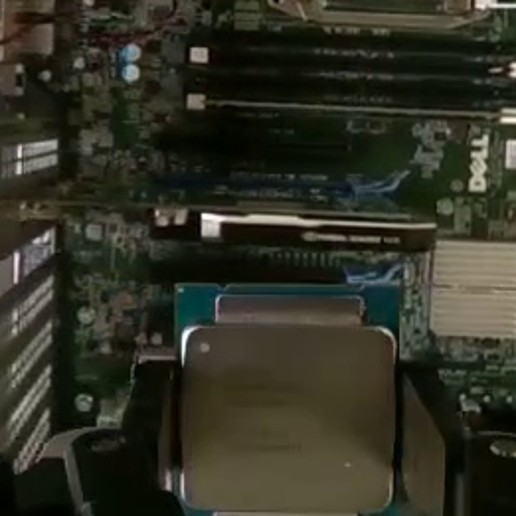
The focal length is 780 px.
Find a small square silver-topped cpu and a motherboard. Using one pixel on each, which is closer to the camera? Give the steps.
Small square silver-topped cpu: at (289, 408), depth ≈ 15.6 cm
Motherboard: at (372, 34), depth ≈ 35.9 cm
Compare the depths: 15.6 < 35.9
Closer to the camera: small square silver-topped cpu
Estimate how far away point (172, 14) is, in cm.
35.9
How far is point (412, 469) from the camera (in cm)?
14.7
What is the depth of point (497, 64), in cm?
35.8
